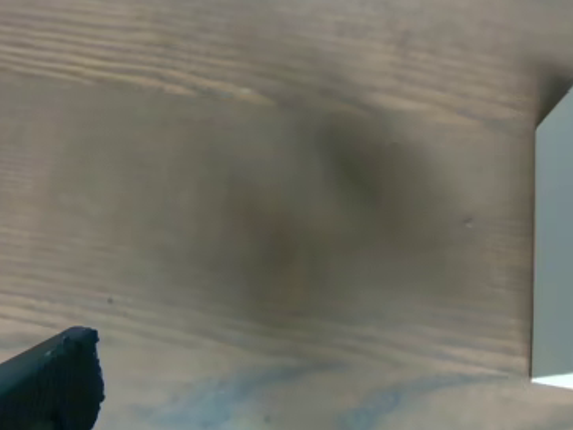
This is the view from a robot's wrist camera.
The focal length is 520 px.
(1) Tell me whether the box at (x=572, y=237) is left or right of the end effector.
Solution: Compared with the jaws, the box at (x=572, y=237) is off to the right.
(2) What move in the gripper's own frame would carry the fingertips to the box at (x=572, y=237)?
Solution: Using the gripper's own axes, the move from the fingertips to the box at (x=572, y=237) is 5.5 inches right, 3.8 inches down and 7.4 inches forward.
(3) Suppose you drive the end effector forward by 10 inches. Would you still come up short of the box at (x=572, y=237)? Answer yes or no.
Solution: no
